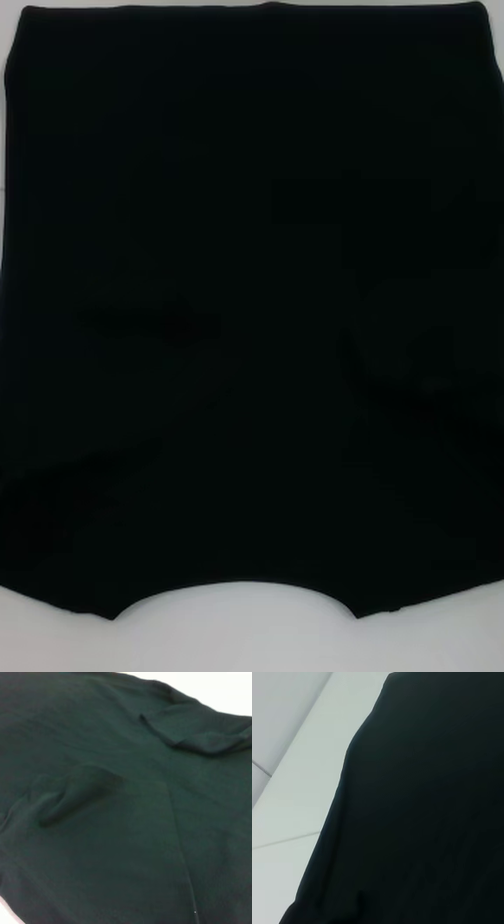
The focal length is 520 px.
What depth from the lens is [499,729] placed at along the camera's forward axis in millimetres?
528

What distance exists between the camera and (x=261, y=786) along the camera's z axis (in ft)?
3.315

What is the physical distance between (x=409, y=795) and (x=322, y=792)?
0.736 ft

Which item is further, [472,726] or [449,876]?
[472,726]

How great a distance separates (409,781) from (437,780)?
0.051 metres

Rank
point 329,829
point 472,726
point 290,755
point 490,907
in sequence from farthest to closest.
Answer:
point 290,755, point 329,829, point 472,726, point 490,907

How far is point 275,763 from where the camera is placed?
1036 mm

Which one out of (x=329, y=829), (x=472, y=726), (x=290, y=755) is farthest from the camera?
(x=290, y=755)

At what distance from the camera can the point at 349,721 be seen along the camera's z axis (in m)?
0.870

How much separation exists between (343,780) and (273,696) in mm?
402

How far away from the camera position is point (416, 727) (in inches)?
26.26

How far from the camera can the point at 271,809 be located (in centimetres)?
88.1

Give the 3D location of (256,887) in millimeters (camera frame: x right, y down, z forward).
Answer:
(-167, 124, 726)

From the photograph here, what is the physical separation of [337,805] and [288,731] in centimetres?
41.9

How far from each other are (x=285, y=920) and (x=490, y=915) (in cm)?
28.1

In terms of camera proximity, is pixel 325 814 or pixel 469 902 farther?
pixel 325 814

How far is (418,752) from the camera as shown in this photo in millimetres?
622

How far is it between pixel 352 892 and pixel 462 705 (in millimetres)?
253

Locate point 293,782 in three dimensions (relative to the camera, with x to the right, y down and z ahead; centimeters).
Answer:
(-14.3, -2.6, 88.5)

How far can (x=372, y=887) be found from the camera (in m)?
0.517

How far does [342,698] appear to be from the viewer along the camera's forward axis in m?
0.977

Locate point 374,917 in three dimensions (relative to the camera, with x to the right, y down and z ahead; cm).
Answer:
(-0.3, 11.0, 48.2)

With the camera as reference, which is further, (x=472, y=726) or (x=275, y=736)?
(x=275, y=736)
